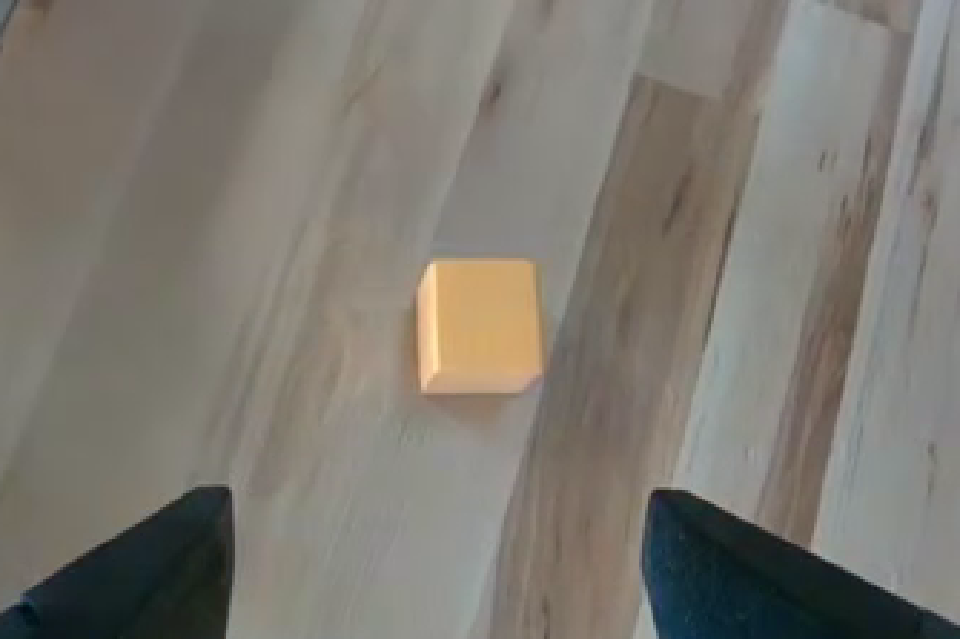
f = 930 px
How wide should I open the fingers to get around the small orange block at 482,305 in centimeters? Reply in plain English. -> Close to 3.1 centimetres.
Estimate the camera's range to the small orange block at 482,305. (in centimeters) Reply in plain English. -> Roughly 24.1 centimetres from the viewpoint.
